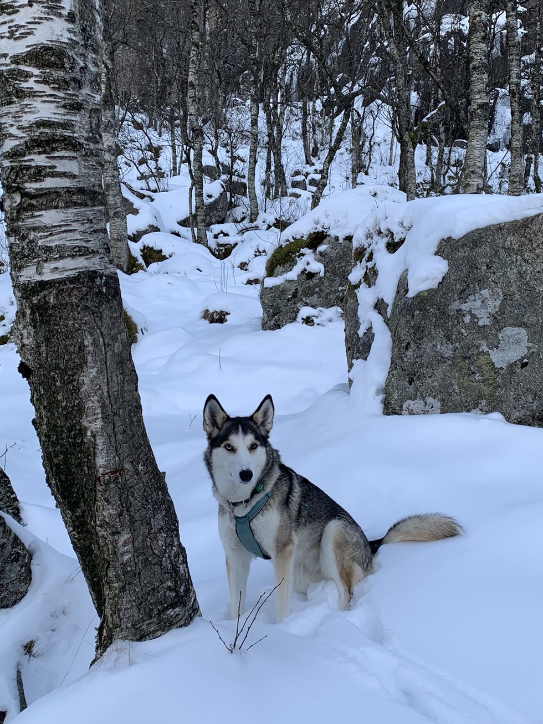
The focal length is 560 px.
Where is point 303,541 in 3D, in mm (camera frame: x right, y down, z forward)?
(209, 1131, 3492)

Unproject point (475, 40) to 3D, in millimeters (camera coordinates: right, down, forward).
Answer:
(2864, -4513, 7721)

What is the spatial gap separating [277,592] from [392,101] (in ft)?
56.0

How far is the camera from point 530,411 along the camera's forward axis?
4074 millimetres

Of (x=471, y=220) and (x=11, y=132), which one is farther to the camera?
(x=471, y=220)

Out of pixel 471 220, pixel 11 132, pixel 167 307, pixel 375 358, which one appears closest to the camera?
pixel 11 132

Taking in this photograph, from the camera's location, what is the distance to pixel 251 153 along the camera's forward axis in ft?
61.9

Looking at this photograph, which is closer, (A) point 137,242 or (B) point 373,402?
(B) point 373,402

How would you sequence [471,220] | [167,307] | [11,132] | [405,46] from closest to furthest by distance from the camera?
1. [11,132]
2. [471,220]
3. [167,307]
4. [405,46]

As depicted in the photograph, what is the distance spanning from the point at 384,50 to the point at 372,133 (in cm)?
1110

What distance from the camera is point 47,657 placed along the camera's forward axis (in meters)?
2.96

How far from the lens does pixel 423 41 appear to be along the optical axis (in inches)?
755

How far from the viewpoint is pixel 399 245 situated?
5542mm

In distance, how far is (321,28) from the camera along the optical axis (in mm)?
19751

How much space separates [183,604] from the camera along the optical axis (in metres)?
2.25

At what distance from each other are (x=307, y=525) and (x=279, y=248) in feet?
21.8

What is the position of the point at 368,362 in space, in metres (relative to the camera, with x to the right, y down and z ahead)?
(0.94, 0.01, 5.34)

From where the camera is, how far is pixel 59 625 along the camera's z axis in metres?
3.11

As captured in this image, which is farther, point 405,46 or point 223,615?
point 405,46

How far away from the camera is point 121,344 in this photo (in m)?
2.10

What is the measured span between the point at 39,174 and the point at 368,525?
3.09m

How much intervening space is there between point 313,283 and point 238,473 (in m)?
6.14

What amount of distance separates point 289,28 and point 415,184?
706 centimetres
